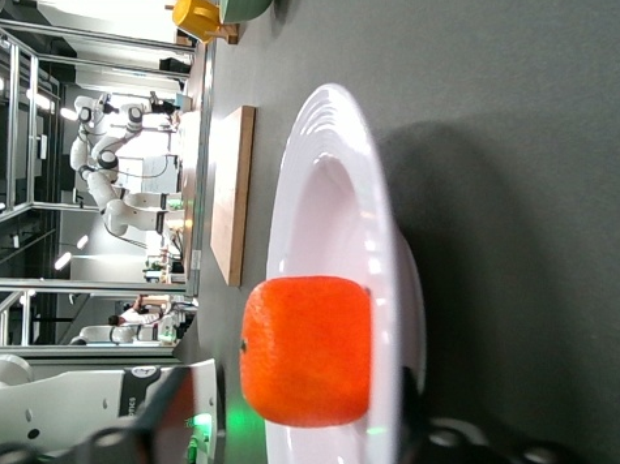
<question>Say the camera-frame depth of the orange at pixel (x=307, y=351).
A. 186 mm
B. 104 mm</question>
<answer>A</answer>
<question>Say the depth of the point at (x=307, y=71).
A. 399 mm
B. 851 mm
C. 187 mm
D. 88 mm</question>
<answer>A</answer>
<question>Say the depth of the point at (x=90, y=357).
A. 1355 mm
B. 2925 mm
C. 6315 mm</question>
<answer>A</answer>
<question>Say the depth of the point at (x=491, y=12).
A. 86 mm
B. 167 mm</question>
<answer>B</answer>
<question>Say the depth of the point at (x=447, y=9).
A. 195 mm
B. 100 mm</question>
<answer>A</answer>
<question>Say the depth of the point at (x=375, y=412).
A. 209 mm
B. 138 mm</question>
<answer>B</answer>
